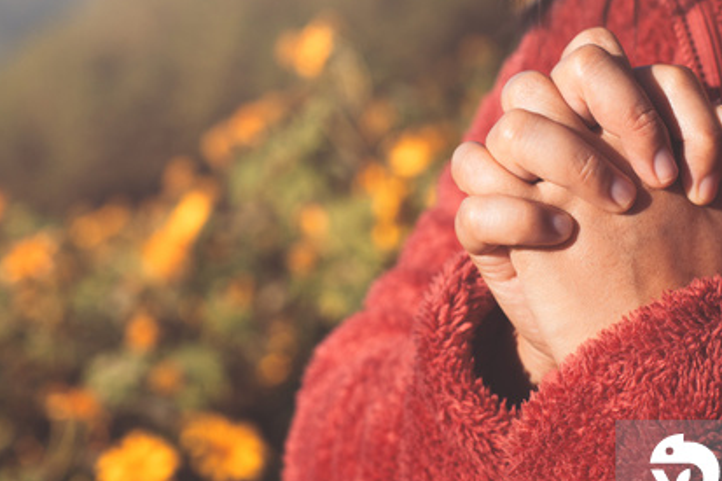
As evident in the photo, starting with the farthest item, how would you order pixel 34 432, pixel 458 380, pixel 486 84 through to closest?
pixel 486 84, pixel 34 432, pixel 458 380

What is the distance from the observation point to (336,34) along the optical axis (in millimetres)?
2304

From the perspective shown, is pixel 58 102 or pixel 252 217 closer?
pixel 252 217

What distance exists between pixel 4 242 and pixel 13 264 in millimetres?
892

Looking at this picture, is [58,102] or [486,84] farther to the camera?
[58,102]

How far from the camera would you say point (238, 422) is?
2053 mm

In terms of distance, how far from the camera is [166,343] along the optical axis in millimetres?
2134

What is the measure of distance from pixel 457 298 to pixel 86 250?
2.32 meters

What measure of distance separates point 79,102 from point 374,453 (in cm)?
412

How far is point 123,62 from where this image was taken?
4.64m

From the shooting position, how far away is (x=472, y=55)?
319cm

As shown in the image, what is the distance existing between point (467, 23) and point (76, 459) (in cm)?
285

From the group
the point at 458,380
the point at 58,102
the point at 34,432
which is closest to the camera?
the point at 458,380

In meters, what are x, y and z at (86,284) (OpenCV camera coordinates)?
(-0.80, 0.13, 2.43)

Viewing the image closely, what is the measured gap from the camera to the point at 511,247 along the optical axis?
618 millimetres

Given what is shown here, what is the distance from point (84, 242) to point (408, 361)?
2352 mm

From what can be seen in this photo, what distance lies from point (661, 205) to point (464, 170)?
139 millimetres

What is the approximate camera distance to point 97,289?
240cm

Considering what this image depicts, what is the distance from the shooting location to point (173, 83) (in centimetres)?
446

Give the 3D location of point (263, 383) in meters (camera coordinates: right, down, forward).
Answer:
(-0.24, 0.36, 2.11)

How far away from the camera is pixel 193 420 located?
6.22 ft

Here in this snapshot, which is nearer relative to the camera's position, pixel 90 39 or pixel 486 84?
pixel 486 84

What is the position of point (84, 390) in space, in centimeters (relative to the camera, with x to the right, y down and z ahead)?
(-68, 37, 206)
